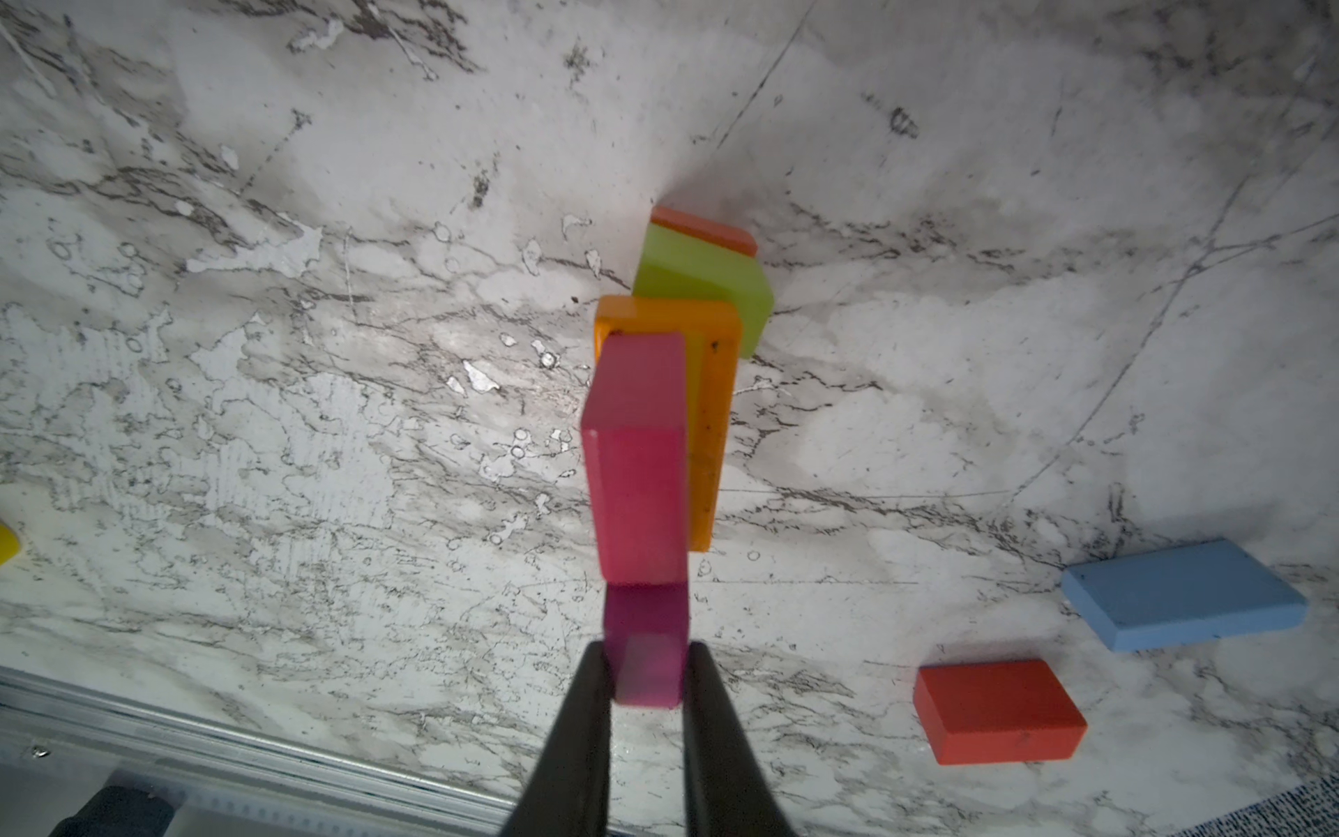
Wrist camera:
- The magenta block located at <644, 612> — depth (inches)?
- about 3.2 in
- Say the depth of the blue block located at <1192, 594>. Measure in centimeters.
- about 17.7 cm
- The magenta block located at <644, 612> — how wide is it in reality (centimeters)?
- about 1.4 cm
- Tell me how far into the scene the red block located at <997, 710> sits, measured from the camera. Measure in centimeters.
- about 21.8 cm
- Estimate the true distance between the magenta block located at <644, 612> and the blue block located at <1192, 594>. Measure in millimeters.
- about 232 mm
